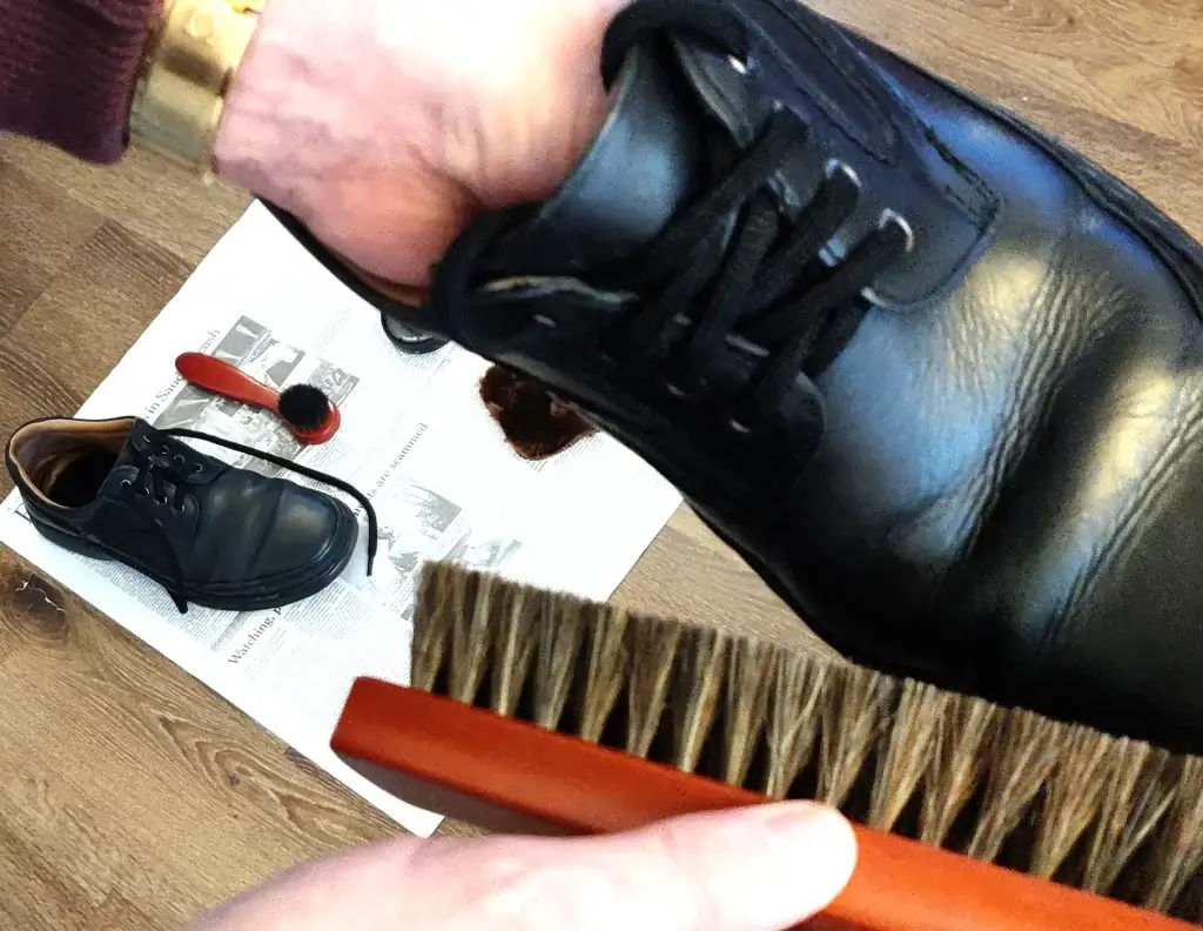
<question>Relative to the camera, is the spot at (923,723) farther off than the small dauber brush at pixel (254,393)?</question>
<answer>no</answer>
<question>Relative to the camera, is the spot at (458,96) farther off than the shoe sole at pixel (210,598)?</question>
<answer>no</answer>
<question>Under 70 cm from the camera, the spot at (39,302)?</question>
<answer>no</answer>
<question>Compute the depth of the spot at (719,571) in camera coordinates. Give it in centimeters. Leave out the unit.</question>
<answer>132.9</answer>
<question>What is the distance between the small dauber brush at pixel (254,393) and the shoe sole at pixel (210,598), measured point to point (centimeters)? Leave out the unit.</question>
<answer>18.3</answer>
